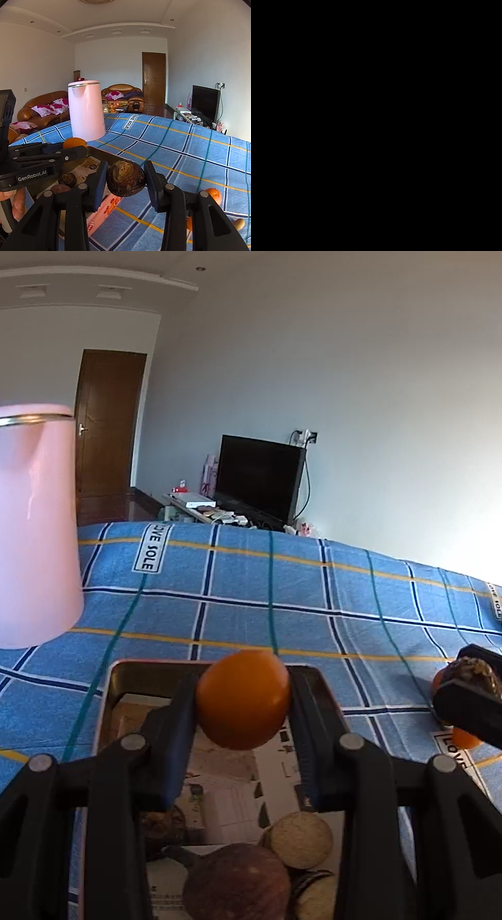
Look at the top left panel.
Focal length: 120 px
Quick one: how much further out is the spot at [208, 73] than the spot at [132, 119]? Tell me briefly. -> The spot at [208, 73] is farther by 97.7 centimetres.
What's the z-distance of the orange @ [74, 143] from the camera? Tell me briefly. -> 17.0 centimetres.
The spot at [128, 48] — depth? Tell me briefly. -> It's roughly 365.1 centimetres from the lens.
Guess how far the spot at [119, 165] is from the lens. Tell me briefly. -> The spot at [119, 165] sits about 10.2 centimetres away.
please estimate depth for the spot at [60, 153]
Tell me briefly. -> 13.1 centimetres or so.
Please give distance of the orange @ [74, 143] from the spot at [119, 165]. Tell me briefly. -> It comes to 10.0 centimetres.
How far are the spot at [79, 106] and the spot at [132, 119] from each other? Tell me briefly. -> Looks like 21.7 centimetres.
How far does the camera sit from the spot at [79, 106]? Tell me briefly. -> It's about 37.6 centimetres away.
